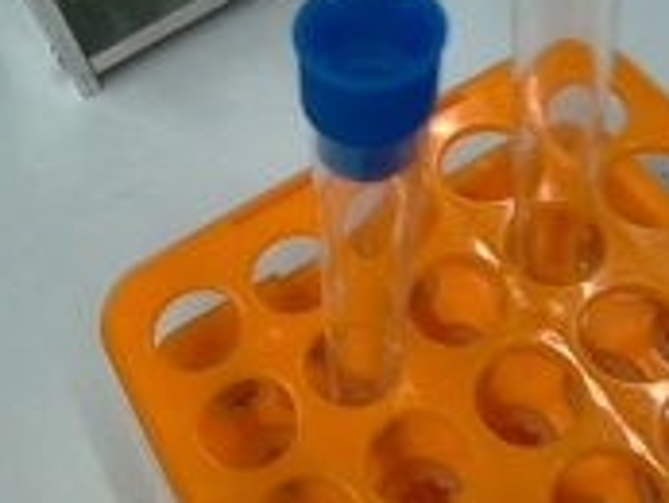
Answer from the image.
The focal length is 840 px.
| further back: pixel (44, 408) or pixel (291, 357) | pixel (44, 408) |
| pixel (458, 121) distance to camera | 18.1 cm |
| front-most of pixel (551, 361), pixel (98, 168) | pixel (551, 361) |
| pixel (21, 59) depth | 27.6 cm |
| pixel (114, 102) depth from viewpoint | 26.2 cm |
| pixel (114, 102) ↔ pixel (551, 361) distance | 16.7 cm |
